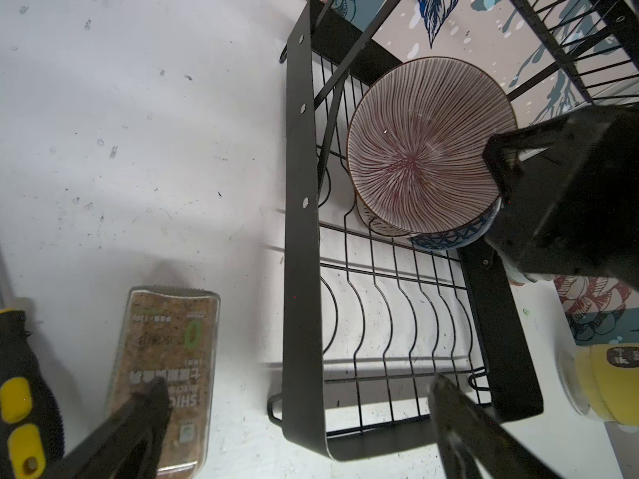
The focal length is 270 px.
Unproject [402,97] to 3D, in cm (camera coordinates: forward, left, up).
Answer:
(24.1, -7.2, 11.7)

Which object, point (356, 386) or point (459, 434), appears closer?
point (459, 434)

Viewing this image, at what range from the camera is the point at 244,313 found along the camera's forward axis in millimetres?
216

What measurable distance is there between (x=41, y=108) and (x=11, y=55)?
0.143 feet

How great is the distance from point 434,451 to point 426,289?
156 mm

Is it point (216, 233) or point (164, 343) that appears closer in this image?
point (164, 343)

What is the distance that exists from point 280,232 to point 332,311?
0.087 metres

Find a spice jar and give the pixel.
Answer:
[164,373]

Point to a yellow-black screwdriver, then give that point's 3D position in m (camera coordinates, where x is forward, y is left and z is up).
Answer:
(10,360), at (0.124, 0.156, -0.057)

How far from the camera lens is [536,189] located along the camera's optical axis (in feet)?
0.408

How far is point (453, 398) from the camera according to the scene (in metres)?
0.084

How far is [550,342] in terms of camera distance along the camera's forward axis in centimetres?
53.0

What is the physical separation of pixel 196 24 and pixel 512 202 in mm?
340

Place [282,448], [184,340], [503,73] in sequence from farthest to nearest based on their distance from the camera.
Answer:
1. [503,73]
2. [282,448]
3. [184,340]

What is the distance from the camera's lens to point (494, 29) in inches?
21.41

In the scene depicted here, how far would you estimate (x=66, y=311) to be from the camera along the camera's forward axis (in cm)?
15.3

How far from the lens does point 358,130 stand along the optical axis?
0.241 meters

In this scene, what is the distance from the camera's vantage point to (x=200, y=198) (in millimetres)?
223

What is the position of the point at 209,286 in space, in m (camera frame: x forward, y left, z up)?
(0.206, 0.087, -0.034)
